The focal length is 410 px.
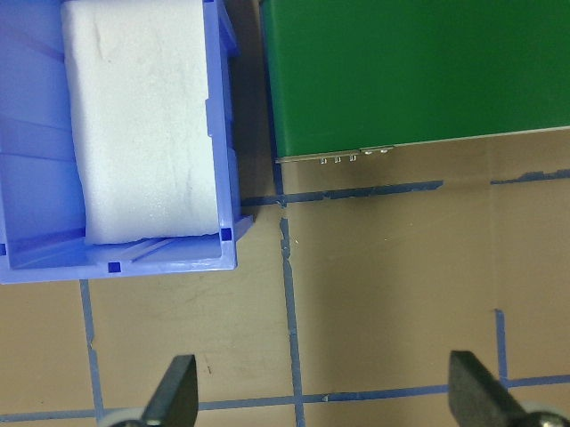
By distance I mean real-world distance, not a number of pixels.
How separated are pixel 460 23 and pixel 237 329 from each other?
39.7 cm

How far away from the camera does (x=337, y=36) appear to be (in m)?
0.389

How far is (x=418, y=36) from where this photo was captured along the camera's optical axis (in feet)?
1.272

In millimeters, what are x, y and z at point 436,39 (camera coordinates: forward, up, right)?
(388, 165, 140)

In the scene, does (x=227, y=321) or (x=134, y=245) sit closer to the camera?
(x=134, y=245)

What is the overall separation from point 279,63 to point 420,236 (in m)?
0.246

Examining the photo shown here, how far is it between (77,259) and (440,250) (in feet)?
1.244

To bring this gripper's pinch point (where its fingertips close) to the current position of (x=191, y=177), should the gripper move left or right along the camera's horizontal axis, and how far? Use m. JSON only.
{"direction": "left", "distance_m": 0.115}

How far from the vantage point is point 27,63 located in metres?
0.385

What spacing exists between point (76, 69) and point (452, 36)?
380mm

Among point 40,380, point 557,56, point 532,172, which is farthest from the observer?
point 40,380

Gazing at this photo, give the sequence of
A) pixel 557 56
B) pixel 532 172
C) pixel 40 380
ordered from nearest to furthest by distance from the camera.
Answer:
1. pixel 557 56
2. pixel 532 172
3. pixel 40 380

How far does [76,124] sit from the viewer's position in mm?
435

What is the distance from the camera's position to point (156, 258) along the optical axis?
1.159 feet

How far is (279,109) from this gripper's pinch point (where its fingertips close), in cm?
28.7

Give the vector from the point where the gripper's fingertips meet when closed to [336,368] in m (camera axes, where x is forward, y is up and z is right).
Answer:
(0.326, -0.123, 0.045)

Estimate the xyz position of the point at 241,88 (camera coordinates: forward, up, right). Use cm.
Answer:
(46.5, 14.3, -5.1)

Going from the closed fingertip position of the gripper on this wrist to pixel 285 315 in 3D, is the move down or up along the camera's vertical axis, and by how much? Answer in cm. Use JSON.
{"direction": "down", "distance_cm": 6.0}

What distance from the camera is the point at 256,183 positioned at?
472mm

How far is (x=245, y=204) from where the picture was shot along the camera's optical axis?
18.67 inches

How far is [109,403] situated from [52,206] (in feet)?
0.831

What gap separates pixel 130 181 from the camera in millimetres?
438

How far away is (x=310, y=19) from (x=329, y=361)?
14.61 inches

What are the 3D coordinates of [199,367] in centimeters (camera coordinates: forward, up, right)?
(49.0, -18.1, -10.5)

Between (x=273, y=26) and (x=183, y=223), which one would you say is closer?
(x=273, y=26)

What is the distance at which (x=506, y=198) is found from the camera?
0.468 metres
